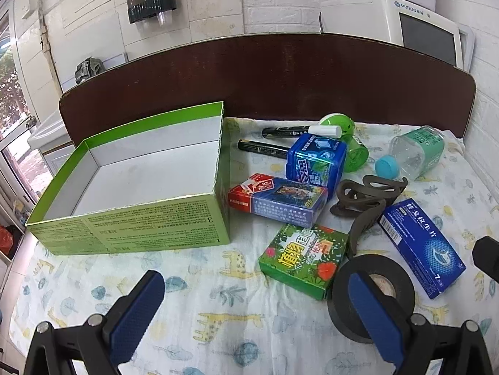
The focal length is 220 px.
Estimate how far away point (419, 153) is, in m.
0.223
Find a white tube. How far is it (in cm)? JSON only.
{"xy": [325, 130], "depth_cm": 24.5}
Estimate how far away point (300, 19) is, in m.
0.567
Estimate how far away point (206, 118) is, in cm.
31.5
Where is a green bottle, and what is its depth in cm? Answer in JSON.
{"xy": [419, 150], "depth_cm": 22.1}
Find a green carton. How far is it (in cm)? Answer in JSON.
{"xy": [305, 260], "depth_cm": 17.1}
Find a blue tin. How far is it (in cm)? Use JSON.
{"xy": [314, 161], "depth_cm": 21.1}
